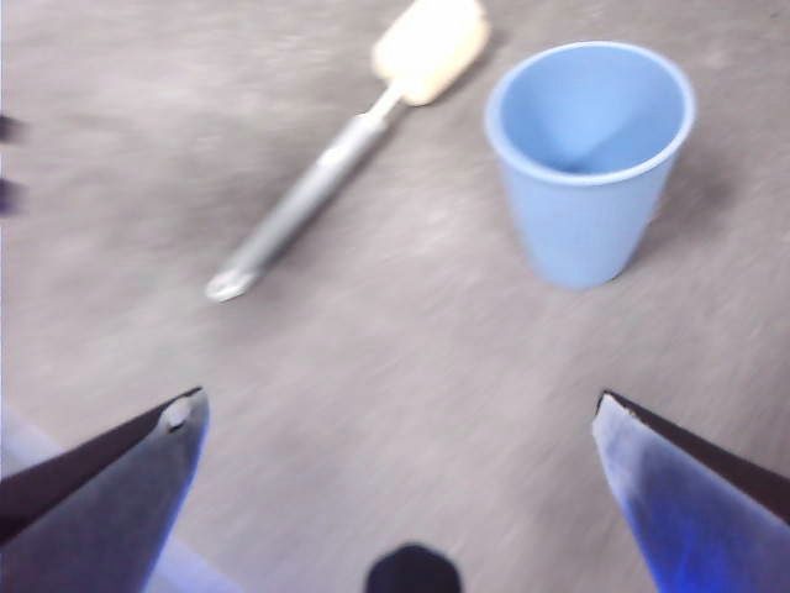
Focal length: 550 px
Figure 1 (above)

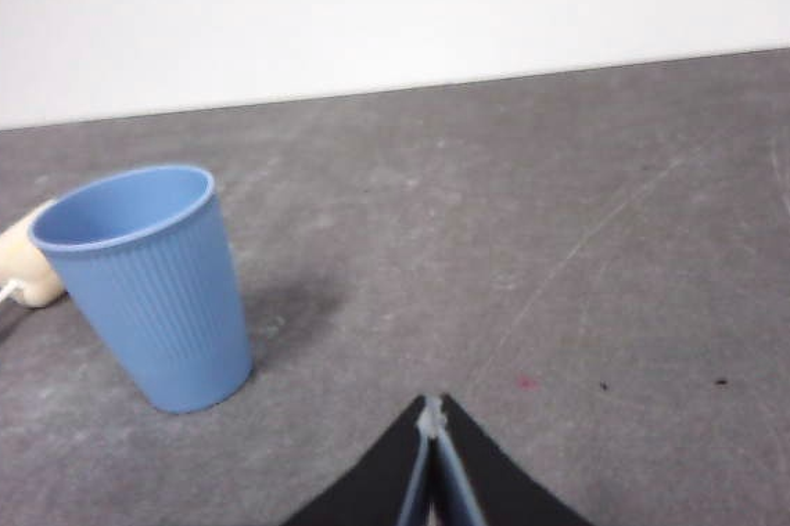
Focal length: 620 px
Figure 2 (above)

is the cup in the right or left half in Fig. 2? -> left
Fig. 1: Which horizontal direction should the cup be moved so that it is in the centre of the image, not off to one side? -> left
